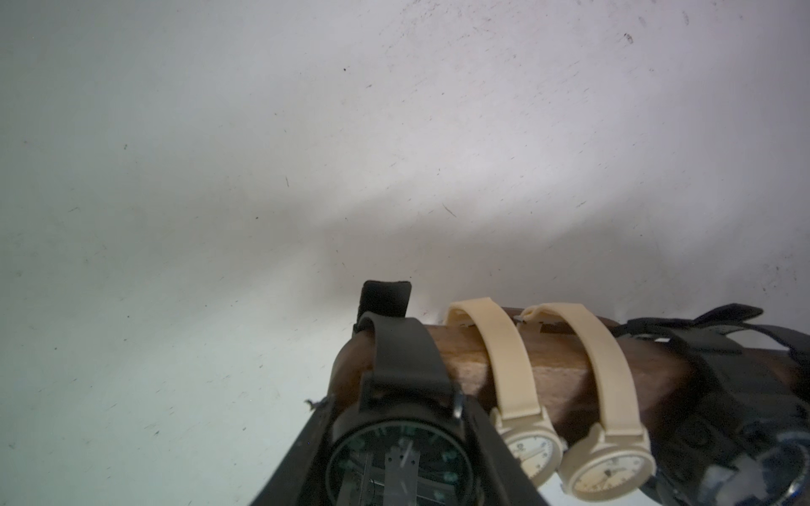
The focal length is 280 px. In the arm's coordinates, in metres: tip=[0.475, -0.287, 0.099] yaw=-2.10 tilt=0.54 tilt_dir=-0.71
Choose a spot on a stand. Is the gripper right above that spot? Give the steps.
Stand: pixel (473, 363)
Where the gripper would land: (400, 410)
Gap right in the image ≈ 0.026 m
Gap up in the image ≈ 0.013 m
Image right, in the arm's axes = (cos(yaw), sin(yaw)) = (cos(-2.10), sin(-2.10)) = (-0.505, -0.863)
Image up, in the arm's axes = (-sin(yaw), cos(yaw)) = (0.863, -0.505)
Move = gap right * image right + gap up * image up = 0.026 * (-0.505, -0.863) + 0.013 * (0.863, -0.505) = (-0.002, -0.029) m
Goal = tip + move = (0.475, -0.287) + (-0.002, -0.029) = (0.473, -0.316) m
Length of the move = sqrt((-0.002)^2 + (-0.029)^2) = 0.029 m
Lined up (within 0.02 m)? 0.029 >= 0.02, so no
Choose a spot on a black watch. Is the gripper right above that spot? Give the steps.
Black watch: pixel (399, 464)
Where the gripper would land: (400, 410)
Gap right in the image ≈ -0.002 m
Gap up in the image ≈ -0.005 m
Image right, in the arm's axes = (cos(yaw), sin(yaw)) = (cos(-2.10), sin(-2.10)) = (-0.505, -0.863)
Image up, in the arm's axes = (-sin(yaw), cos(yaw)) = (0.863, -0.505)
Move = gap right * image right + gap up * image up = -0.002 * (-0.505, -0.863) + (-0.005) * (0.863, -0.505) = (-0.003, 0.004) m
Goal = tip + move = (0.475, -0.287) + (-0.003, 0.004) = (0.472, -0.283) m
Length of the move = sqrt((-0.003)^2 + 0.004^2) = 0.005 m
Lined up (within 0.02 m)? 0.005 < 0.02, so yes
